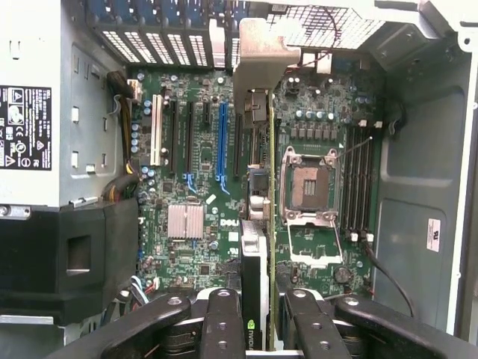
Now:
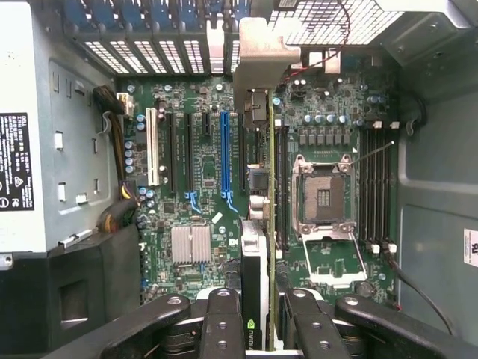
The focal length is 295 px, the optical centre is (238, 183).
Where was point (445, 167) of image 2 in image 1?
[418, 163]
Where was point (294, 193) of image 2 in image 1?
[283, 181]
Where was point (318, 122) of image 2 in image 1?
[309, 117]
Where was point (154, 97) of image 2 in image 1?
[160, 85]
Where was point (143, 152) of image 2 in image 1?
[147, 135]
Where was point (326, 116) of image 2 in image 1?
[316, 112]
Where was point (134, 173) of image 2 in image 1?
[138, 154]
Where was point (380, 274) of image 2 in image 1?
[358, 262]
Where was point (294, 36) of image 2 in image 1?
[289, 37]
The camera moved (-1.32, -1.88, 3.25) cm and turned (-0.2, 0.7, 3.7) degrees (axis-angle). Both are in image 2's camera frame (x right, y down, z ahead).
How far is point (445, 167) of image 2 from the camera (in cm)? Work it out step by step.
Same point in image 1: (418, 163)
Lens distortion: small
Corrected for the turn = (418, 163) rotated by (0.2, -0.7, -3.7) degrees = (411, 151)
Disparity in x = 411 - 445 = -34 px
Pixels from centre = 411 - 238 = 173 px
Depth = (focal length * move right - pixels from centre * move ahead) / disparity = (295 * (-1.32) - 173 * 3.25) / (-34) = (-389.4 - 562.25) / (-34) = -951.65 / (-34) = 28.0 cm
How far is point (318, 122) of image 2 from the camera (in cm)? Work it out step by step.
Same point in image 1: (309, 117)
Lens distortion: small
Corrected for the turn = (309, 117) rotated by (0.2, -0.7, -3.7) degrees = (301, 112)
Disparity in x = 301 - 318 = -17 px
Pixels from centre = 301 - 238 = 63 px
Depth = (focal length * move right - pixels from centre * move ahead) / disparity = (295 * (-1.32) - 63 * 3.25) / (-17) = (-389.4 - 204.75) / (-17) = -594.15 / (-17) = 34.9 cm
